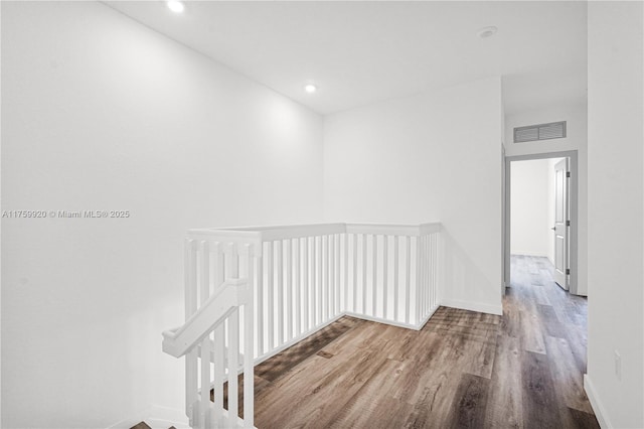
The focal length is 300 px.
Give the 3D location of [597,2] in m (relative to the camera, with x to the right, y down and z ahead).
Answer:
(1.52, -1.17, 1.67)

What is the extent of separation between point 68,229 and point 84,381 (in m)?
1.02

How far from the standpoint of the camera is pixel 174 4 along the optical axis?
219cm

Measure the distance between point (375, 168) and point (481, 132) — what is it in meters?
1.36

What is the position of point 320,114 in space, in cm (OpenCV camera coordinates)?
(-2, -153, 461)

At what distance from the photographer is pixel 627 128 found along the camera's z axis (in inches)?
53.0

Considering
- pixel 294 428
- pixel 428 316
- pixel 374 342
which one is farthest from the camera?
pixel 428 316

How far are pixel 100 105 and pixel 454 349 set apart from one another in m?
3.30

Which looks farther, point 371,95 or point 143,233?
point 371,95

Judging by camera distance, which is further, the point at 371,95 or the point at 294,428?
the point at 371,95

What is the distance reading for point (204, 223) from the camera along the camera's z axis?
2842 millimetres

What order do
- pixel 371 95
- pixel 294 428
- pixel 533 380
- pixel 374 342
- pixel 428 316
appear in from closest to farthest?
pixel 294 428 < pixel 533 380 < pixel 374 342 < pixel 428 316 < pixel 371 95

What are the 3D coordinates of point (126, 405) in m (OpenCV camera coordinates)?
(-1.43, 1.39, 2.20)

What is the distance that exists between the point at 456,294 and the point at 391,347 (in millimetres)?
1480

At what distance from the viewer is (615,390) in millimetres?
1461

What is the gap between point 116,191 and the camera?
221 cm

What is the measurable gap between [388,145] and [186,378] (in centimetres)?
346

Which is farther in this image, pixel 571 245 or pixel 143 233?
pixel 571 245

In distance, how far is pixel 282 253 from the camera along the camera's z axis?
8.09ft

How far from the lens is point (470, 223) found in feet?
11.5

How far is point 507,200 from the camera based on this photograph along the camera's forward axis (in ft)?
14.8

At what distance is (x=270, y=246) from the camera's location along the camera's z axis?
2418 millimetres

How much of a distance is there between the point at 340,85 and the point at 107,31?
228 centimetres
